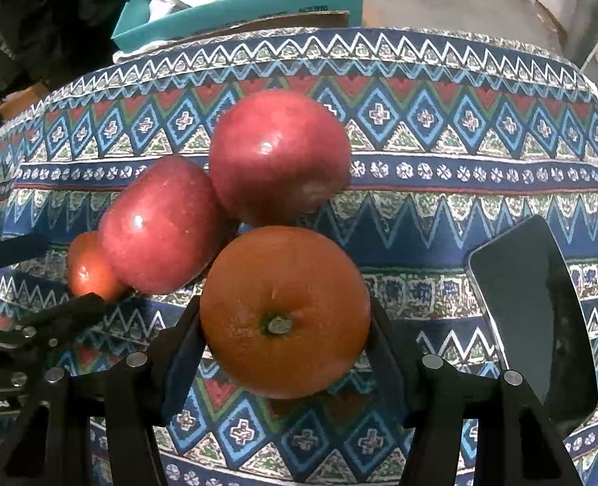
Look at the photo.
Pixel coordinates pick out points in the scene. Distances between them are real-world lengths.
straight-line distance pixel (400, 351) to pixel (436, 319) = 3.6 inches
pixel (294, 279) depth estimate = 3.3 inches
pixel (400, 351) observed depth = 3.1 inches
